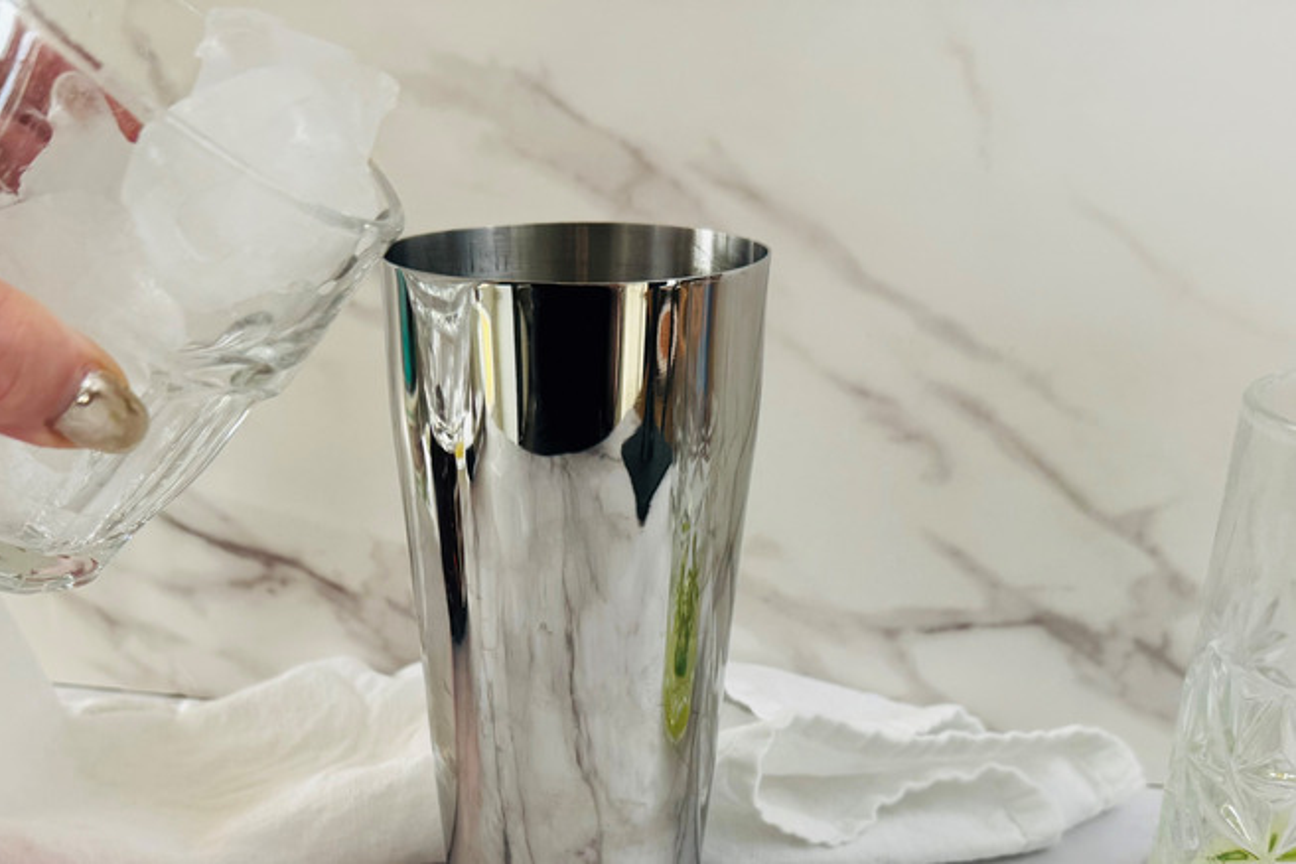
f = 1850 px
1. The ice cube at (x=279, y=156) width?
about 0.049 metres
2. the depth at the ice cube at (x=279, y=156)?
about 0.376 metres
